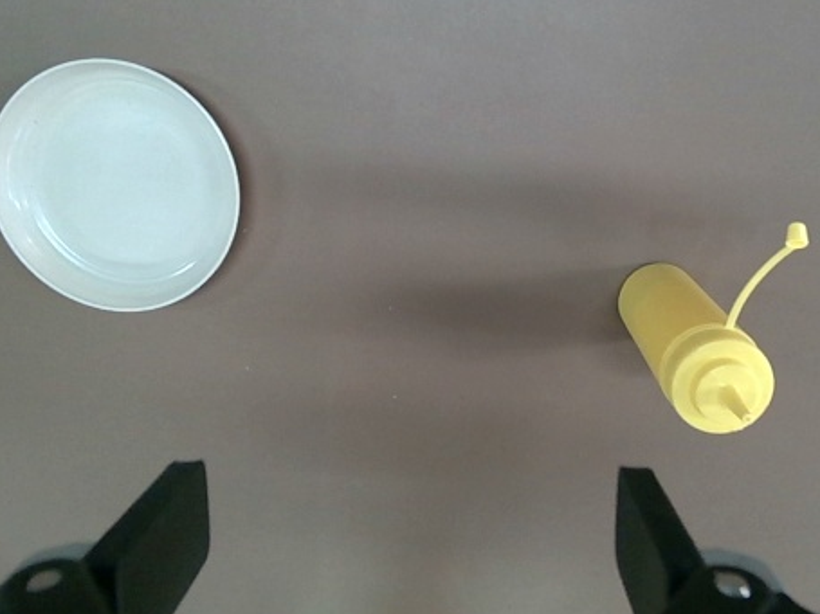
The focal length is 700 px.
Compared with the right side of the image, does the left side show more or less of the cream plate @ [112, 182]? more
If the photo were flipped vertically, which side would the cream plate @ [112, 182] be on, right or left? left
